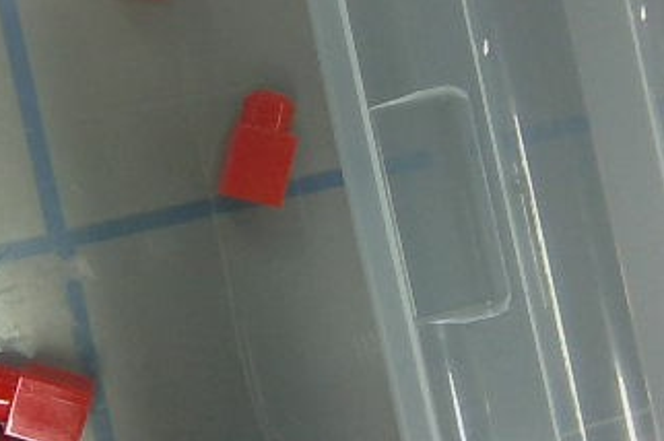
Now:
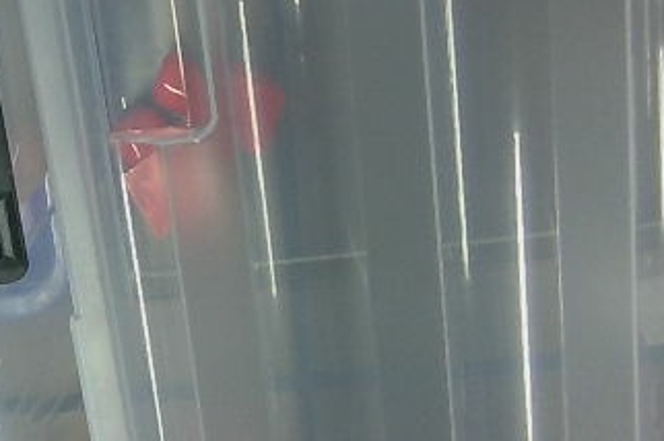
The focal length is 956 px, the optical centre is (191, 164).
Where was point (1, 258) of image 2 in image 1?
out of view
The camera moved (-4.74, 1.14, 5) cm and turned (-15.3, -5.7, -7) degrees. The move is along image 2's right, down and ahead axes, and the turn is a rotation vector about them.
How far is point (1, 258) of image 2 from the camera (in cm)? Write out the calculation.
Match in image 1: out of view, so can't triangulate
Estimated depth ≈ 31.2 cm
